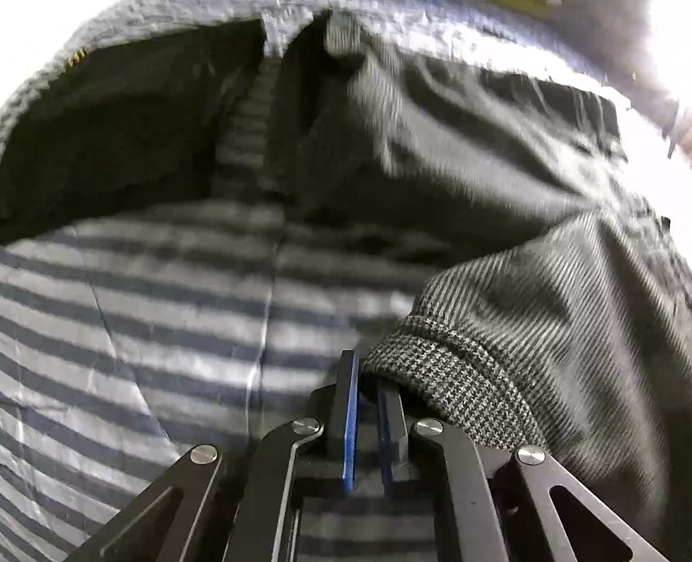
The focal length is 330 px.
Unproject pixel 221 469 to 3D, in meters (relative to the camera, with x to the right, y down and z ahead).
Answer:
(-0.030, 0.045, 0.066)

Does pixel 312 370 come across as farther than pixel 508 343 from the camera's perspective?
Yes

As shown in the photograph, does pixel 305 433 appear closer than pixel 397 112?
Yes

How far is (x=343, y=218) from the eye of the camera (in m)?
0.177

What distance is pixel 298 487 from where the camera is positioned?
6.9 centimetres

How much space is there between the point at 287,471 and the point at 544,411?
92 millimetres

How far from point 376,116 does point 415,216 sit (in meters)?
0.055

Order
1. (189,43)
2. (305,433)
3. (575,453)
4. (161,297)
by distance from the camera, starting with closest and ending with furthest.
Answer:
(305,433) → (575,453) → (161,297) → (189,43)

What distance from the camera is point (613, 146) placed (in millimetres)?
288

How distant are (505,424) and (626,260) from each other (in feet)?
0.420

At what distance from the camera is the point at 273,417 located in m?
0.129

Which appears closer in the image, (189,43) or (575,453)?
(575,453)

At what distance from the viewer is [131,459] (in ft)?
0.357

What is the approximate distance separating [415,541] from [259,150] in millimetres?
229

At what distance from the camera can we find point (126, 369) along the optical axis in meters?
0.127

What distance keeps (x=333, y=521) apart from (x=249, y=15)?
495 mm

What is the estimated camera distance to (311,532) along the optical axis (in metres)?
0.109

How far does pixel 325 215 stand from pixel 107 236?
131mm

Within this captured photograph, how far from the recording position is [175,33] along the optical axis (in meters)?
0.236

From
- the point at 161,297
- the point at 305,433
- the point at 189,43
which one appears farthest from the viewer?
the point at 189,43

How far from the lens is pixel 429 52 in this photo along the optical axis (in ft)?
0.996

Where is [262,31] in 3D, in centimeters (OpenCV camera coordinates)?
(-8.3, -23.4, 24.2)

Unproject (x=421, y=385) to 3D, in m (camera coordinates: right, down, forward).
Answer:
(0.023, 0.033, 0.098)
